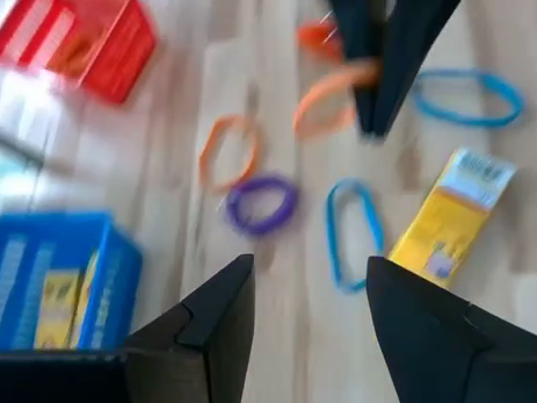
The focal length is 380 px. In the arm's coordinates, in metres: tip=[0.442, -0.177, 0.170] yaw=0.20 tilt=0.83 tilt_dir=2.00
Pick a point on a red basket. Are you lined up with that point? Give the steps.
Red basket: pixel (80, 42)
Spot straight below the gripper: (348, 341)
Gap right in the image ≈ -0.257 m
Gap up in the image ≈ 0.311 m
Image right, in the arm's axes = (cos(yaw), sin(yaw)) = (cos(0.20), sin(0.20)) = (0.980, 0.199)
Image up, in the arm's axes = (-sin(yaw), cos(yaw)) = (-0.199, 0.980)
Move = gap right × image right + gap up × image up = -0.257 × (0.980, 0.199) + 0.311 × (-0.199, 0.980) = (-0.314, 0.254) m
Goal = tip + move = (0.442, -0.177) + (-0.314, 0.254) = (0.128, 0.077) m
Length of the move = √((-0.314)² + 0.254²) = 0.404 m
Lined up (within 0.02 m)? 0.404 ≥ 0.02, so no
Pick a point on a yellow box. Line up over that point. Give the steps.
Yellow box: pixel (430, 249)
Spot straight below the gripper: (348, 341)
Gap right in the image ≈ 0.055 m
Gap up in the image ≈ 0.048 m
Image right, in the arm's axes = (cos(yaw), sin(yaw)) = (cos(0.20), sin(0.20)) = (0.980, 0.199)
Image up, in the arm's axes = (-sin(yaw), cos(yaw)) = (-0.199, 0.980)
Move = gap right × image right + gap up × image up = 0.055 × (0.980, 0.199) + 0.048 × (-0.199, 0.980) = (0.044, 0.058) m
Goal = tip + move = (0.442, -0.177) + (0.044, 0.058) = (0.486, -0.119) m
Length of the move = √(0.044² + 0.058²) = 0.073 m
Lined up already (within 0.02 m)? 0.073 ≥ 0.02, so no
